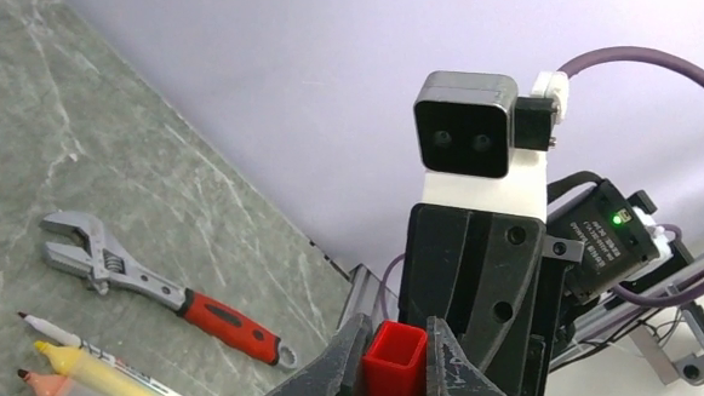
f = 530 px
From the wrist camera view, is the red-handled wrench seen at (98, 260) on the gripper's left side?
Yes
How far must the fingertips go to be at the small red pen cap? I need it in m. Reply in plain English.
Distance from the claw tips to the small red pen cap is estimated at 0.031 metres.
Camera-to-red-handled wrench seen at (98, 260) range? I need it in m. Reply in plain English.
The depth of the red-handled wrench seen at (98, 260) is 0.412 metres.
